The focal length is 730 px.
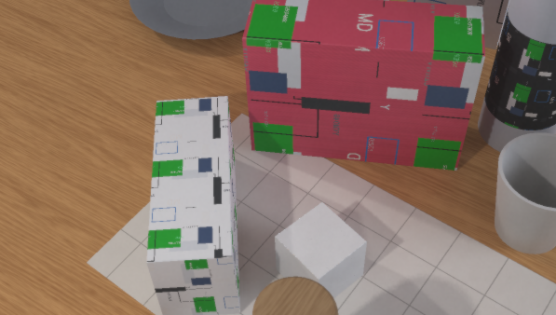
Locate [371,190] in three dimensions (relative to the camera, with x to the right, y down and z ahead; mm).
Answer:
(91, 32, 723)

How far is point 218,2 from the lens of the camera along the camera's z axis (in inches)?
35.88

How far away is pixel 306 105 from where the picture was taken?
69.4 centimetres

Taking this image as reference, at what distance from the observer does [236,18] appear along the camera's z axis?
2.911 feet

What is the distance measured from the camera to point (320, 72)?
0.658m

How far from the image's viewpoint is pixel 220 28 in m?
0.869

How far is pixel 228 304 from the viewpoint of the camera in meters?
0.627

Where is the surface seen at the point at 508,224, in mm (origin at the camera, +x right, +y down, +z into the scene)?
(203, 58, 653)

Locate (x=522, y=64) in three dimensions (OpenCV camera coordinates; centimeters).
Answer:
(21.8, -8.3, 66.1)

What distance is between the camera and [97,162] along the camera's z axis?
0.756 metres

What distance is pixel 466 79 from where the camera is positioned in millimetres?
639

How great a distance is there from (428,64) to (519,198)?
0.134 metres

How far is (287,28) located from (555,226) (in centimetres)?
28.3

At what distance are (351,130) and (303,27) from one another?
0.396 ft

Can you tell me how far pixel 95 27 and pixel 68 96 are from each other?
0.393 ft

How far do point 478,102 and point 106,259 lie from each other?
1.384 ft

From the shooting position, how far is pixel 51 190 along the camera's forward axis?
734 mm
